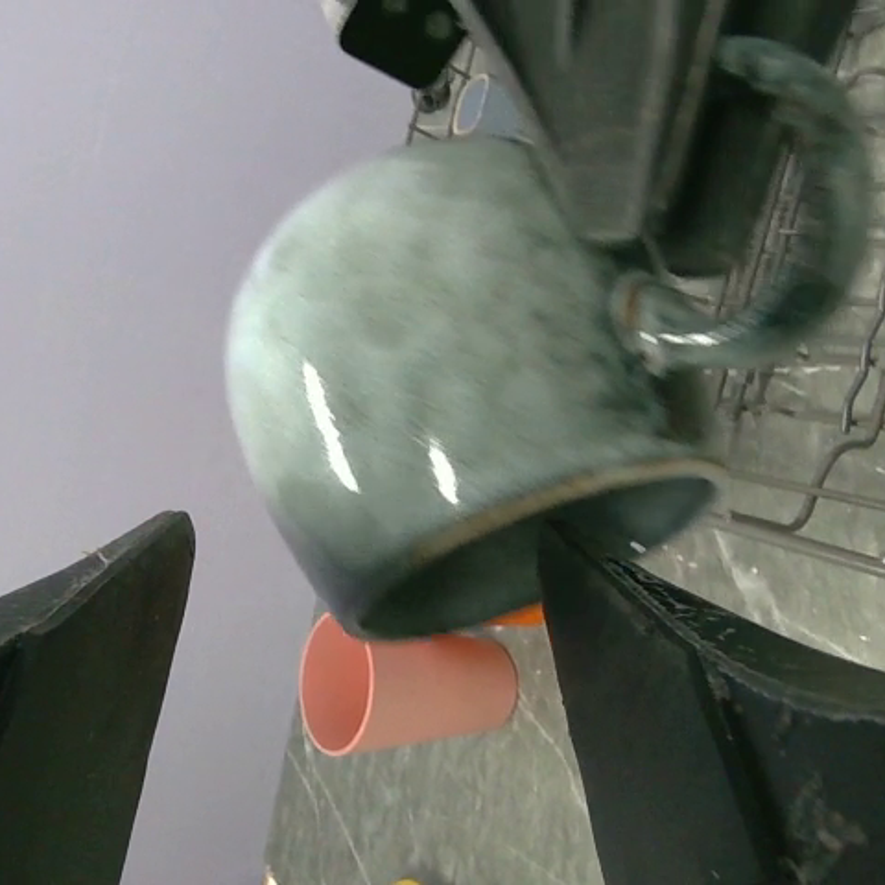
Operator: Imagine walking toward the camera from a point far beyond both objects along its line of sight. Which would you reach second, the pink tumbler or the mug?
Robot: The mug
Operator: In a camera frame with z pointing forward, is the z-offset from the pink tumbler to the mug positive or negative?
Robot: Negative
